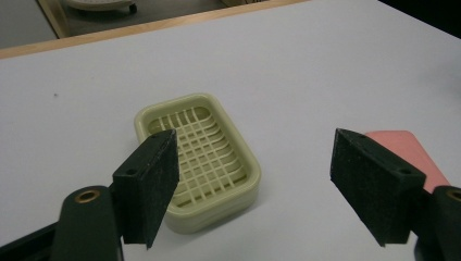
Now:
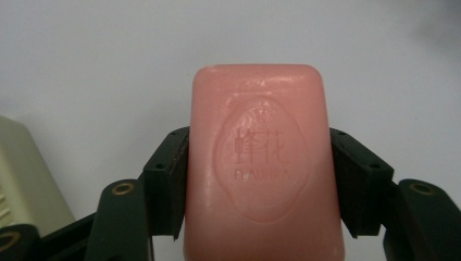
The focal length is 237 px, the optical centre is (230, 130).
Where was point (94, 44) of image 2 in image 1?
[253, 81]
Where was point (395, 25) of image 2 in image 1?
[455, 109]
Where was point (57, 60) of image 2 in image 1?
[231, 85]
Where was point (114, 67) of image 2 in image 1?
[268, 97]
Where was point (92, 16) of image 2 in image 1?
[251, 66]
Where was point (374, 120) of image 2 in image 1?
[448, 162]
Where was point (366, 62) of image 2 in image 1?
[437, 127]
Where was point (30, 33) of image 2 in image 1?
[214, 68]
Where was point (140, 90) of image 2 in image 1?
[286, 113]
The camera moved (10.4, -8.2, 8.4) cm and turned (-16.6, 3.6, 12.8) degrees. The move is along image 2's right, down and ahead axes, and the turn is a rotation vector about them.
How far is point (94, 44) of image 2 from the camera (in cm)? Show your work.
Same point in image 1: (253, 81)
Lens distortion: small
With the camera's turn undone = (253, 81) rotated by (16.6, -3.6, -12.8) degrees = (219, 1)
Disparity in x = 219 - 94 = 125 px
Pixels from centre = 219 - 230 = -11 px
Depth = (focal length * move right - pixels from centre * move ahead) / disparity = (237 * 10.4 - (-11) * 8.4) / 125 = (2464.8 - (-92.4)) / 125 = 2557.2 / 125 = 20.5 cm
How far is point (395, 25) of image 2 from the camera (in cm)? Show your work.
Same point in image 1: (455, 109)
Lens distortion: small
With the camera's turn undone = (455, 109) rotated by (16.6, -3.6, -12.8) degrees = (431, -12)
Disparity in y = -12 - 25 = -37 px
Pixels from centre = -12 - 130 = -142 px
Depth = (focal length * move down - pixels from centre * move ahead) / disparity = (237 * (-8.2) - (-142) * 8.4) / (-37) = (-1943.4 - (-1192.8)) / (-37) = -750.6 / (-37) = 20.3 cm
